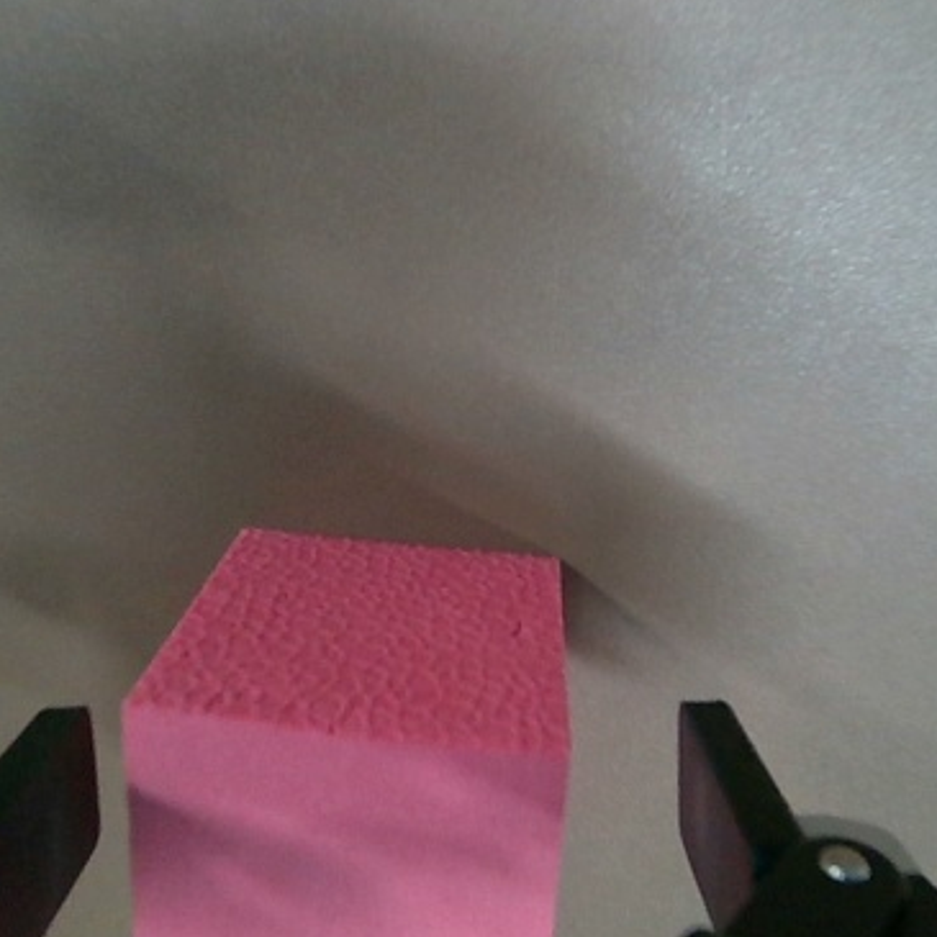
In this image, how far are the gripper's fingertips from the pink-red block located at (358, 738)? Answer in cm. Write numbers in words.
four centimetres
